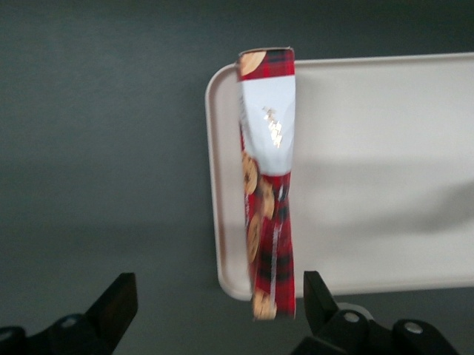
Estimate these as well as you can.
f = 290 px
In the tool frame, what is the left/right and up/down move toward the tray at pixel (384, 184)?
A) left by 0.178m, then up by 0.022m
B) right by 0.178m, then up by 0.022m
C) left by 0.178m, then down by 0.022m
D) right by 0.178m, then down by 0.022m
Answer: B
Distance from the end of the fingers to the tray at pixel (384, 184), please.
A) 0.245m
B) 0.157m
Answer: A
